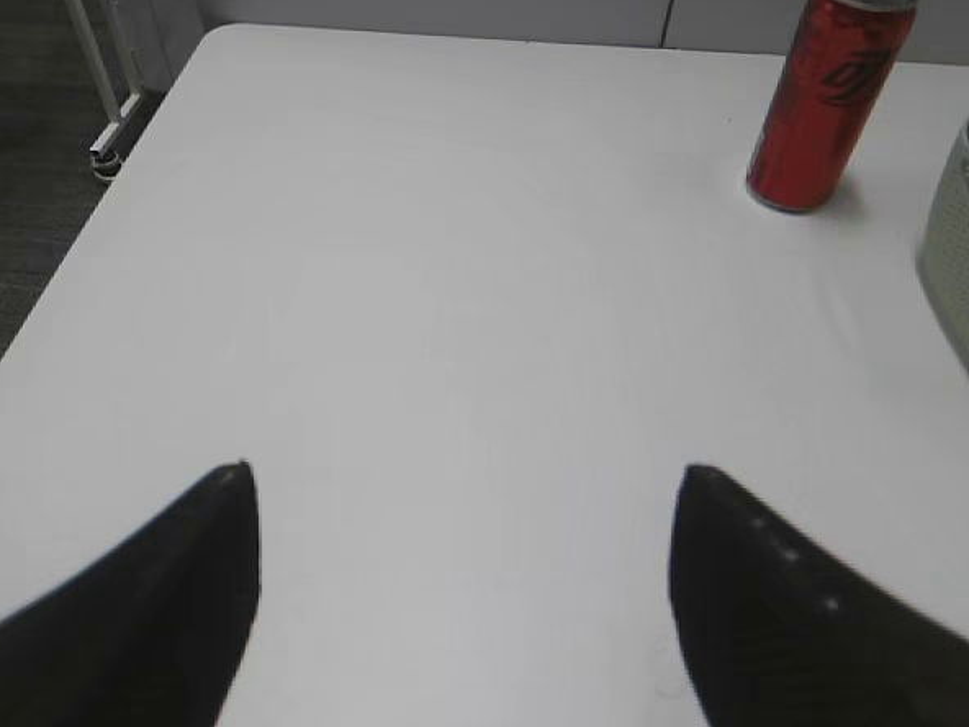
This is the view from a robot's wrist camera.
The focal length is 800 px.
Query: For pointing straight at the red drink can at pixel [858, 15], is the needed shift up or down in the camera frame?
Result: Up
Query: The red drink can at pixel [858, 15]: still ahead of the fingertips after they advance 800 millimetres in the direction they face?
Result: No
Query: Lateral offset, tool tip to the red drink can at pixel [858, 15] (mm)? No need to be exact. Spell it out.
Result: Right two hundred thirteen millimetres
